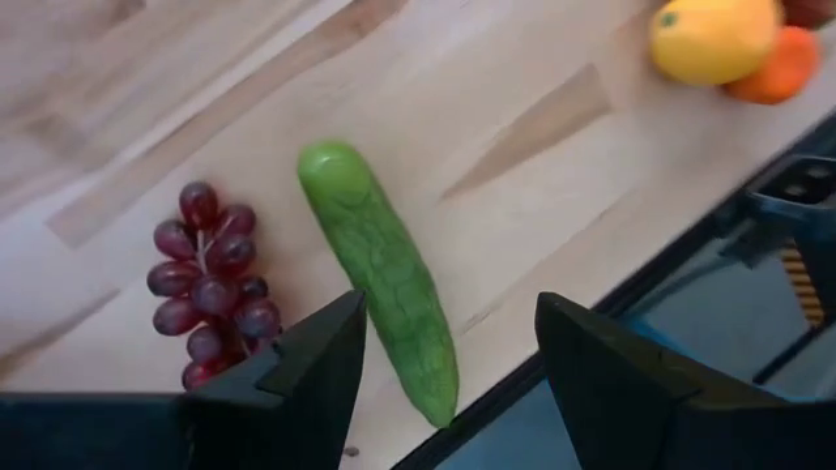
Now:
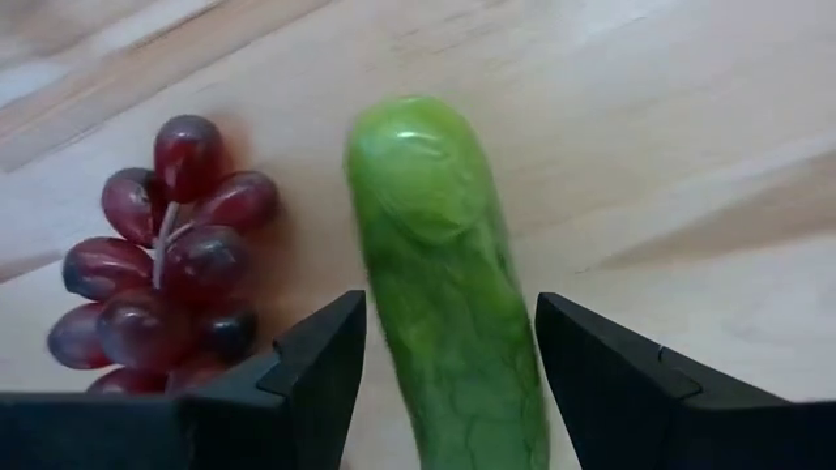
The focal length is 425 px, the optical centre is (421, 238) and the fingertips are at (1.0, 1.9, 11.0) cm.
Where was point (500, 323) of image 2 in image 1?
[395, 236]
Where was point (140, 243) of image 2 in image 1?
[187, 258]
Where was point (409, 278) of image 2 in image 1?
[346, 225]
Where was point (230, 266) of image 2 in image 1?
[248, 252]
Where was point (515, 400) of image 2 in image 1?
[411, 268]
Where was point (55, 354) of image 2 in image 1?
[160, 331]
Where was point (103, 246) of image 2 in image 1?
[165, 266]
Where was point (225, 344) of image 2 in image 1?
[255, 295]
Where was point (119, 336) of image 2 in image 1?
[211, 296]
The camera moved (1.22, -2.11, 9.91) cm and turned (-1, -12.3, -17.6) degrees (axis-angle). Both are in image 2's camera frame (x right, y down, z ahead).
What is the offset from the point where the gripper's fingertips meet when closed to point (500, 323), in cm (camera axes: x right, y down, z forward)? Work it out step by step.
Match in image 1: (395, 236)
Lens distortion: small
Corrected for the turn = (395, 236) rotated by (1, 12.3, 17.6) degrees = (488, 235)
Parallax in y = 235 - 323 = -88 px
Pixels from centre = 235 - 238 = -3 px
Depth = (focal length * move down - pixels from centre * move ahead) / parallax = (425 * (-2.11) - (-3) * 9.91) / (-88) = (-896.75 - (-29.73)) / (-88) = -867.02 / (-88) = 9.9 cm
Right of the camera = (x - centre x) * depth / focal length = (500 - 421) * 9.9 / 425 = 1.8 cm
Down from the camera = (y - centre y) * depth / focal length = (323 - 238) * 9.9 / 425 = 2.0 cm
From the fingertips = (right, down, depth) - fingertips = (1.8, 2.0, 9.9) - (1.0, 1.9, 11.0) = (0.8, 0.1, -1.1) cm
Between the fingers? yes
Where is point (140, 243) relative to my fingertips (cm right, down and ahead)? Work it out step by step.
Match in image 1: (187, 258)
Lens distortion: small
Corrected for the turn = (187, 258) rotated by (1, 12.3, 17.6) degrees = (299, 197)
Parallax in x = 299 - 140 = 159 px
Pixels from centre = 299 - 421 = -122 px
Depth = (focal length * move right - pixels from centre * move ahead) / parallax = (425 * 1.22 - (-122) * 9.91) / 159 = (518.5 - (-1209.02)) / 159 = 1727.52 / 159 = 10.9 cm
Right of the camera = (x - centre x) * depth / focal length = (140 - 421) * 10.9 / 425 = -7.2 cm
Down from the camera = (y - centre y) * depth / focal length = (243 - 238) * 10.9 / 425 = 0.1 cm
From the fingertips = (right, down, depth) - fingertips = (-7.2, 0.1, 10.9) - (1.0, 1.9, 11.0) = (-8.2, -1.8, -0.1) cm
Between the fingers? no
